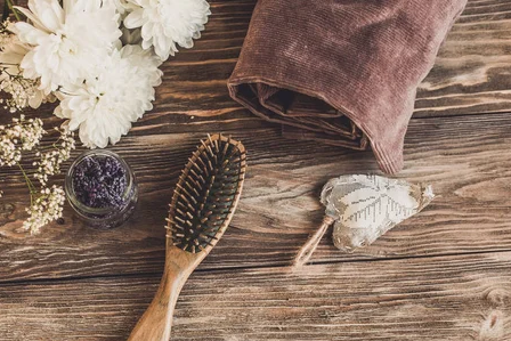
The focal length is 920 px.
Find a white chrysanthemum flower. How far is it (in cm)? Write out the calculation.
Pixel: (111, 97)
Edge pixels: (70, 129), (156, 57)
Size in pixels = sqrt((156 - 70)^2 + (129 - 57)^2) = 112 px
True size ≈ 8.9 cm
Distance from the camera = focal length * true size / size in pixels = 920 * 8.9 / 112 = 73.1 cm
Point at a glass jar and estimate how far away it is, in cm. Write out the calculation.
Pixel: (102, 188)
Edge pixels: (86, 152), (116, 226)
Size in pixels = sqrt((116 - 86)^2 + (226 - 152)^2) = 80 px
True size ≈ 6.3 cm
Distance from the camera = focal length * true size / size in pixels = 920 * 6.3 / 80 = 72.5 cm
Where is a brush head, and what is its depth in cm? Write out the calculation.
Pixel: (207, 194)
Edge pixels: (184, 250), (228, 137)
Size in pixels = sqrt((228 - 184)^2 + (250 - 137)^2) = 121 px
True size ≈ 9.8 cm
Distance from the camera = focal length * true size / size in pixels = 920 * 9.8 / 121 = 74.5 cm
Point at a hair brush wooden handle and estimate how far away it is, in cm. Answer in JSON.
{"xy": [155, 325], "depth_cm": 74.7}
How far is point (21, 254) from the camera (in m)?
0.775
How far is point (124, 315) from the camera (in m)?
0.771
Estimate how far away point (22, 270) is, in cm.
77.4
